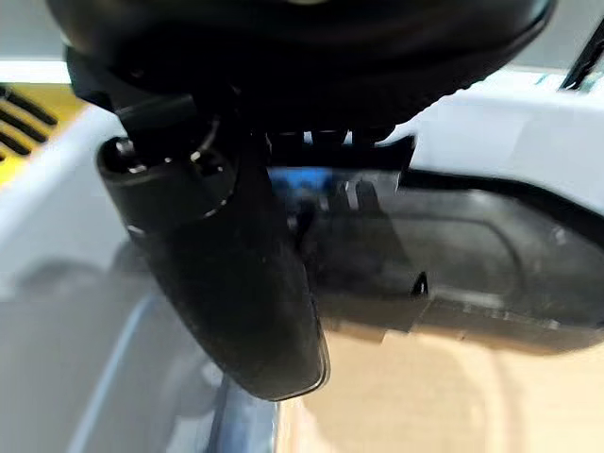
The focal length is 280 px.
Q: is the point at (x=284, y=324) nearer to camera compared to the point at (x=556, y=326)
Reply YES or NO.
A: YES.
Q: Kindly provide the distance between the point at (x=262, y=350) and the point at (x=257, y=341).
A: 5 mm.
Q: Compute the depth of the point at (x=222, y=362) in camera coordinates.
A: 87 mm.
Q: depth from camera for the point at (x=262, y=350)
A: 86 mm.
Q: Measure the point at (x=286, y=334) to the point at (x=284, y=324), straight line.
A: 5 mm.
